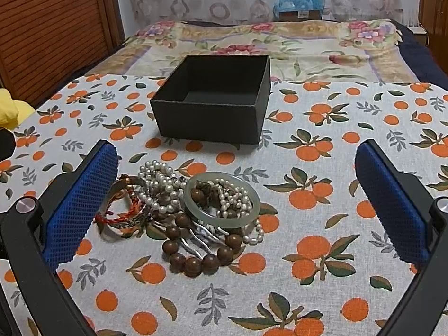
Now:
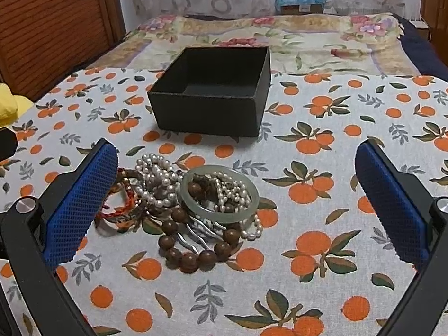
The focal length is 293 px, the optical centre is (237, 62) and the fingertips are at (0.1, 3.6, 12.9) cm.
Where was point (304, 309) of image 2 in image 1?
[305, 310]
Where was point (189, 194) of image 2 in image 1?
[193, 200]
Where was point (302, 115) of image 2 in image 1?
[301, 122]
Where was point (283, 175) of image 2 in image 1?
[284, 181]
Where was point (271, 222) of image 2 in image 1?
[272, 227]
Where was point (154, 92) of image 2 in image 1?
[156, 100]
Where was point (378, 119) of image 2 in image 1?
[376, 126]
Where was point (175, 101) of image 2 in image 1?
[177, 108]
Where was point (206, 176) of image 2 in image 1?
[208, 182]
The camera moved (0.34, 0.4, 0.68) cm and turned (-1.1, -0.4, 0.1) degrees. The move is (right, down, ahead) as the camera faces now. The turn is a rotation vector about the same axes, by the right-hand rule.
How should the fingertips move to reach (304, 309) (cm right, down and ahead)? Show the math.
Same point in image 1: (305, 310)
Lens distortion: too large to triangulate
Depth ≈ 14.7 cm
Right of the camera ≈ 4.7 cm
Down from the camera ≈ 17.4 cm
From the fingertips = (right, down, depth) − fingertips = (4.7, 17.4, 14.7) − (0.1, 3.6, 12.9) = (4.6, 13.8, 1.8) cm
Between the fingers? no
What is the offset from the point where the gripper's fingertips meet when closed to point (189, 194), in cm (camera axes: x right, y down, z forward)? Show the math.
Same point in image 1: (193, 200)
Lens distortion: too large to triangulate
Depth ≈ 23.2 cm
Right of the camera ≈ -4.1 cm
Down from the camera ≈ 11.4 cm
From the fingertips = (right, down, depth) − fingertips = (-4.1, 11.4, 23.2) − (0.1, 3.6, 12.9) = (-4.2, 7.8, 10.3) cm
Between the fingers? no
